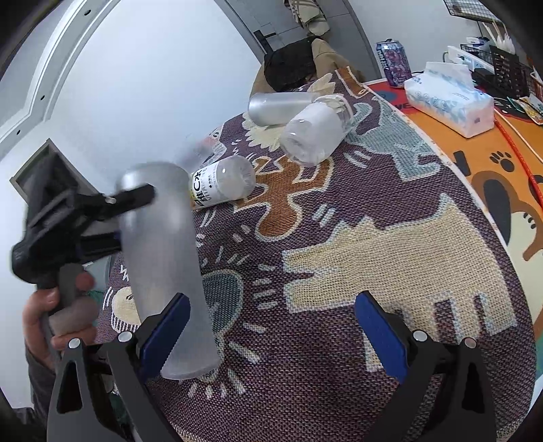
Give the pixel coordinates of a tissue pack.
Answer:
(447, 99)

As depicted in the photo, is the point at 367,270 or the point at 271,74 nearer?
the point at 367,270

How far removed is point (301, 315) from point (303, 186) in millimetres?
158

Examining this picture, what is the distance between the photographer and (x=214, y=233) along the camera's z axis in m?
0.287

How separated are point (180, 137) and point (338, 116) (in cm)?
197.3

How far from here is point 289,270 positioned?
0.191 metres

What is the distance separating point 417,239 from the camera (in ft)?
0.459

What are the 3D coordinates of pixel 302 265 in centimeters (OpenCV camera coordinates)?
(2.8, 2.9, 18.7)

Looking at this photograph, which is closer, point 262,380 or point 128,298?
point 262,380

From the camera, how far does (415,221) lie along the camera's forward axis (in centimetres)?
14.9

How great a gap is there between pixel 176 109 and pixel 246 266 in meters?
1.937

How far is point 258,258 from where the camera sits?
0.215m

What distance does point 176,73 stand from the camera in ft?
4.111

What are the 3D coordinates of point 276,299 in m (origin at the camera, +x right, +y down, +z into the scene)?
(0.005, 0.059, 0.178)

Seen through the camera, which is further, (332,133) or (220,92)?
(220,92)

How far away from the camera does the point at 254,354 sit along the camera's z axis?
155 millimetres

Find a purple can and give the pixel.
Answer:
(393, 61)

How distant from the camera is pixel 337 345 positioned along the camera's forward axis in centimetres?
12.9

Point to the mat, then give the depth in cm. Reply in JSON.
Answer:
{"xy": [339, 238], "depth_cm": 18.2}

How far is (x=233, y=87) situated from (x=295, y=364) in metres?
1.862
